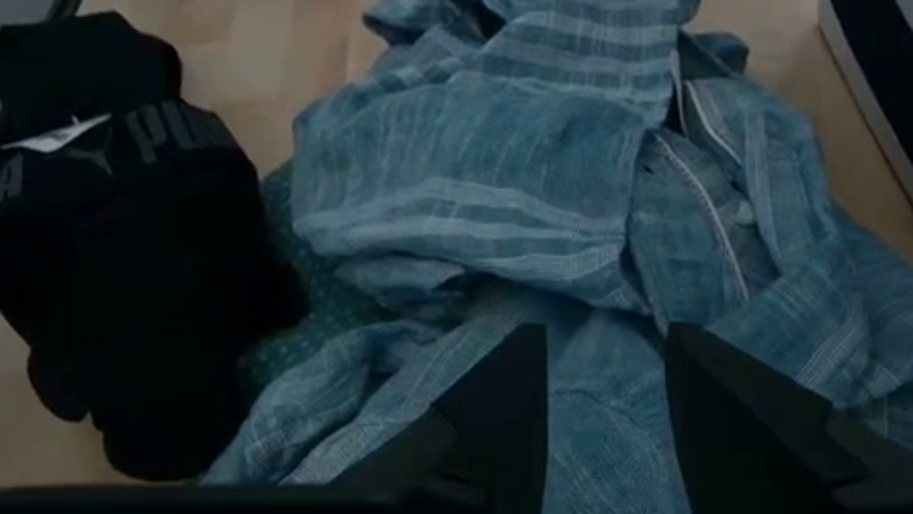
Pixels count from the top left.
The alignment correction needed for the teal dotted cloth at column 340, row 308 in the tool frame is 9.9 centimetres left and 7.6 centimetres down.
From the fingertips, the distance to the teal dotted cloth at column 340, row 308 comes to 20.8 centimetres.
